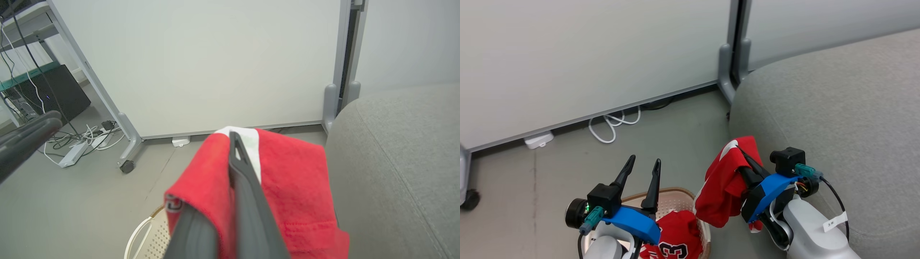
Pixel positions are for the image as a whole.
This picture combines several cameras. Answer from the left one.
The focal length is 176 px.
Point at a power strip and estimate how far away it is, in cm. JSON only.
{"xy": [76, 151], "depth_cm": 108.7}
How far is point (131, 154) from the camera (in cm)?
88.8
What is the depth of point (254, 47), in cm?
60.4
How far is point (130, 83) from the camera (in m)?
0.760
